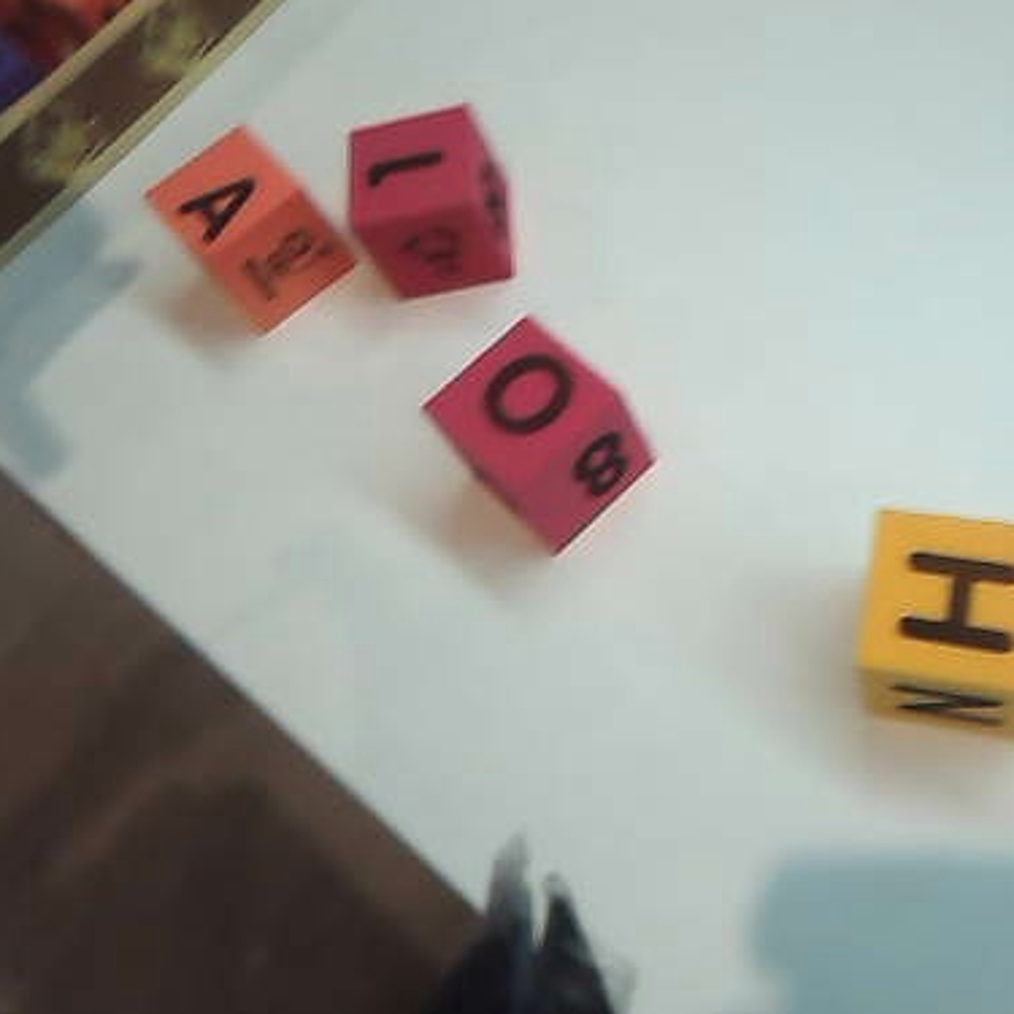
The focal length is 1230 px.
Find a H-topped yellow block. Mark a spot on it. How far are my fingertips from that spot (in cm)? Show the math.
Where the fingertips would meet: at (535, 923), depth ≈ 9.6 cm
H-topped yellow block: at (955, 598), depth ≈ 33.9 cm
Forward = object depth − fingertip depth = 33.9 − 9.6 = 24.3 cm
Right of the fingertips ≈ 9.3 cm
Down from the fingertips ≈ 0.5 cm
Straight-line distance = √(forward² + right² + down²) = √(24.3² + 9.3² + 0.5²) = 26.0 cm
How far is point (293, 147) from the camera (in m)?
0.538
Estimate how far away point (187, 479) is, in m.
0.467
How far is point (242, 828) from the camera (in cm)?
121.6
